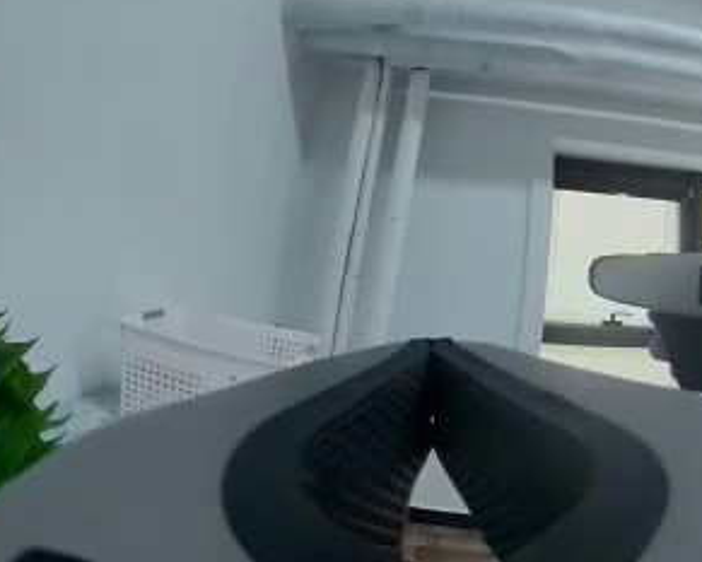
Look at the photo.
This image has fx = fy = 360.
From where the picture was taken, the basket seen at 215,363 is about 0.68 meters away.
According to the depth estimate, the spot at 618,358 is 1.65 meters from the camera.
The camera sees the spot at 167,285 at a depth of 1.03 meters.
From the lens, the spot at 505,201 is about 1.48 meters away.
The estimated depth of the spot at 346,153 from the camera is 1.67 meters.
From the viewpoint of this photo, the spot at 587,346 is 1.67 meters away.
